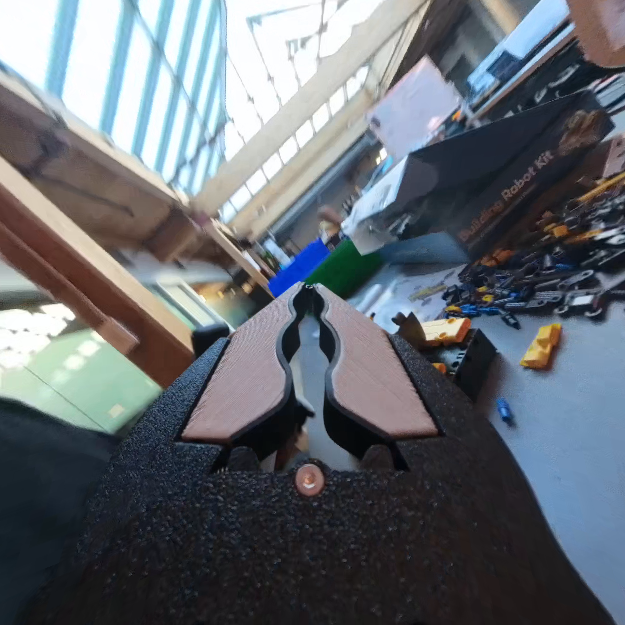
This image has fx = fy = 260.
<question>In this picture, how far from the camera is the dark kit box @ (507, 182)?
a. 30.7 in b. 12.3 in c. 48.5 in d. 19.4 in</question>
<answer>b</answer>
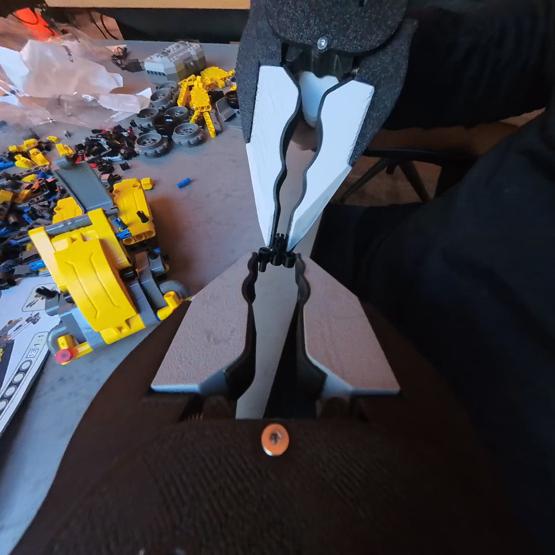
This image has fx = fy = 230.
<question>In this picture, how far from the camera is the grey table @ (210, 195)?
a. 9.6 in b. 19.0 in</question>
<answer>a</answer>
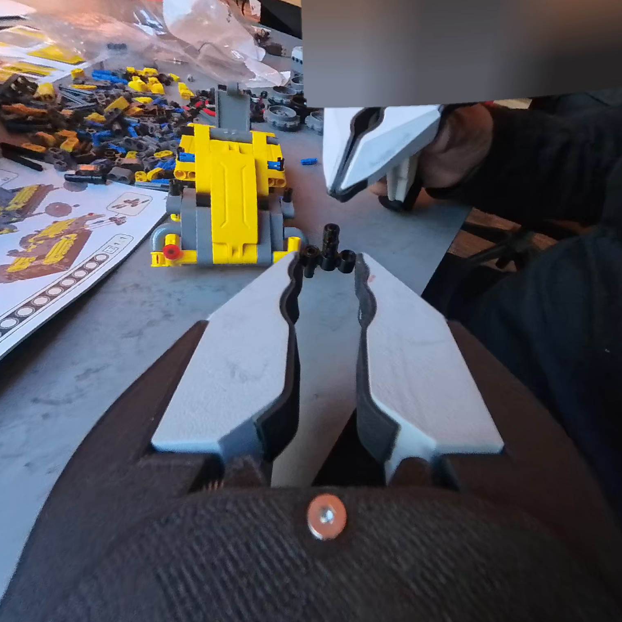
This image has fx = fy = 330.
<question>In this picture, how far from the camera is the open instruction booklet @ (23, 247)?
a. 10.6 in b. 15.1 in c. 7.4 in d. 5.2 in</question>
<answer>c</answer>
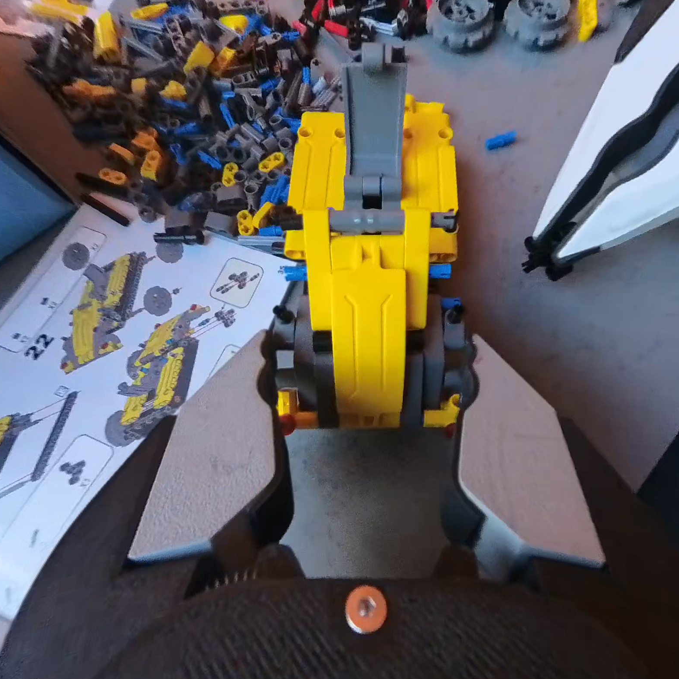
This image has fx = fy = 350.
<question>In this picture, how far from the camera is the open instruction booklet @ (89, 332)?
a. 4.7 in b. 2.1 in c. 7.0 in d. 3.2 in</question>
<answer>c</answer>
